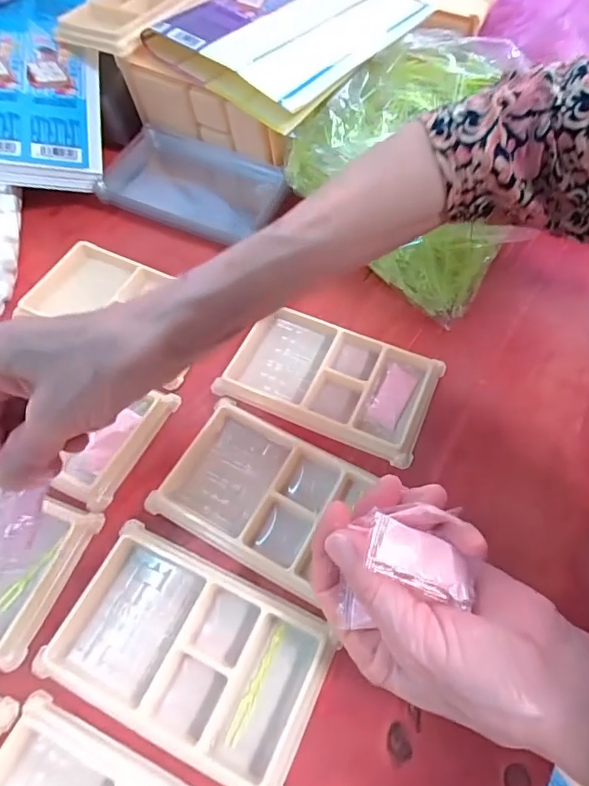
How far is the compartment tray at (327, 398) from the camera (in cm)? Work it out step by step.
Endpoints: (238, 348), (425, 418)
Real size ~ 13.4 cm
Apparent size = sqrt((425 - 238)**2 + (418 - 348)**2) = 200 px
Focal length ~ 500 px
Distance = focal length * real size / apparent size = 500 * 13.4 / 200 = 33.5 cm
